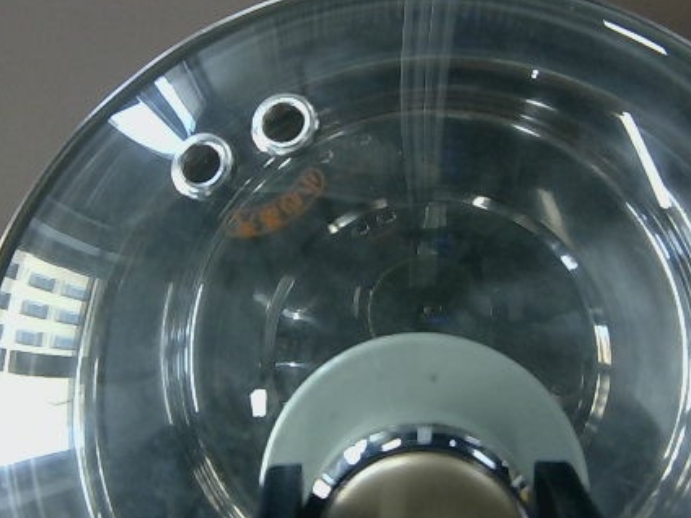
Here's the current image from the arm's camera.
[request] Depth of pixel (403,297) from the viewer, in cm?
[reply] Around 23.5 cm.
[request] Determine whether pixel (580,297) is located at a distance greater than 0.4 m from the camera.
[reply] no
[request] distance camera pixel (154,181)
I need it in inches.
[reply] I'd estimate 8.2 in.
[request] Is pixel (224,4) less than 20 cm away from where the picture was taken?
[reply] no
